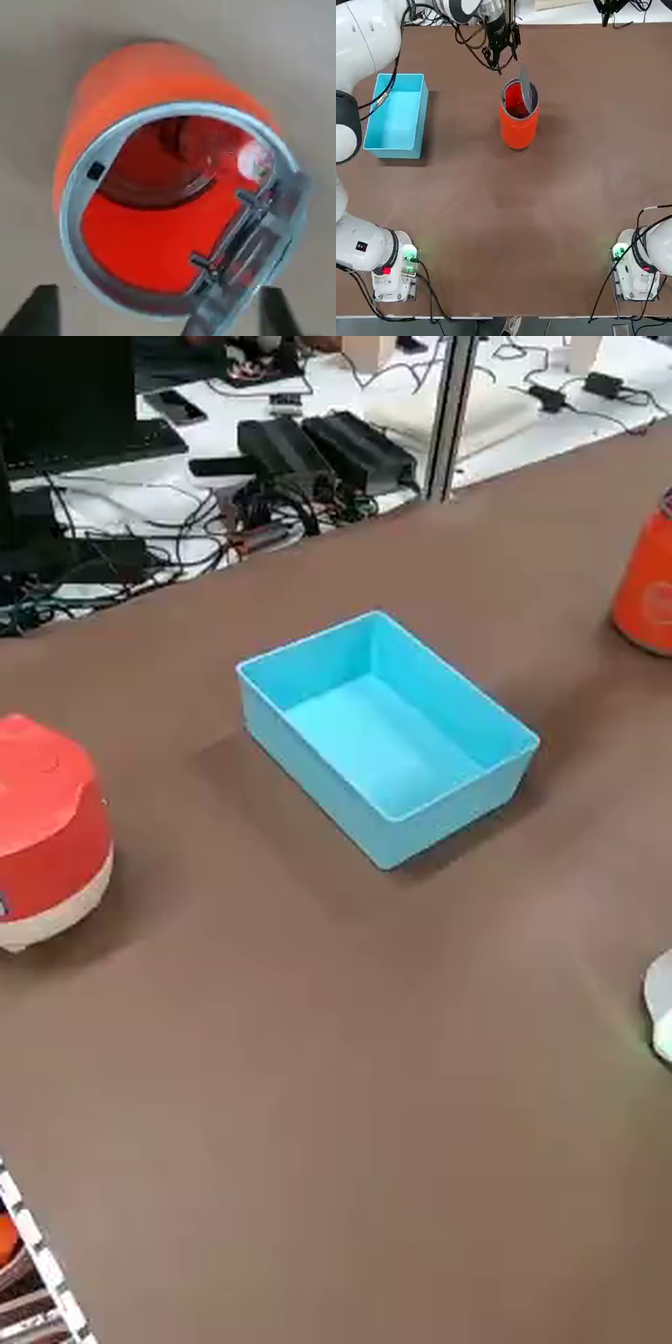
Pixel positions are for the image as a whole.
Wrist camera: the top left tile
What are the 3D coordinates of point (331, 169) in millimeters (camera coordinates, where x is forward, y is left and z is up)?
(526, -198, -2)

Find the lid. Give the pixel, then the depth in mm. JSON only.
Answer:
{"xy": [239, 265], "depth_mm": 284}

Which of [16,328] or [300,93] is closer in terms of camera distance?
[16,328]

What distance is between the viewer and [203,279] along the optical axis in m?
0.309

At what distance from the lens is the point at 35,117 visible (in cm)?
46.4

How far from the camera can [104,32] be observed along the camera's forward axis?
17.26 inches

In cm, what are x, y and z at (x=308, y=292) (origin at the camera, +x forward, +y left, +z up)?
(59.4, -19.1, -16.9)

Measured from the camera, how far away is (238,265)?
286 millimetres

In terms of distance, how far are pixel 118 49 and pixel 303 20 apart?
0.644 feet

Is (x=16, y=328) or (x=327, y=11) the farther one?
(x=327, y=11)

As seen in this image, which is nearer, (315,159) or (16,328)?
(16,328)

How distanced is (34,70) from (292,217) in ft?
0.999

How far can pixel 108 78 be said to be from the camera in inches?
13.46

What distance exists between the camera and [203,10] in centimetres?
44.1

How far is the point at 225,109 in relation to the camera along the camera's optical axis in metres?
0.253

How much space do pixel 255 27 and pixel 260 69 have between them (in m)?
0.045

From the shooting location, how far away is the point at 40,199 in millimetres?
500

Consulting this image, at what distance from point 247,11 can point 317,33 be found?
0.081 m
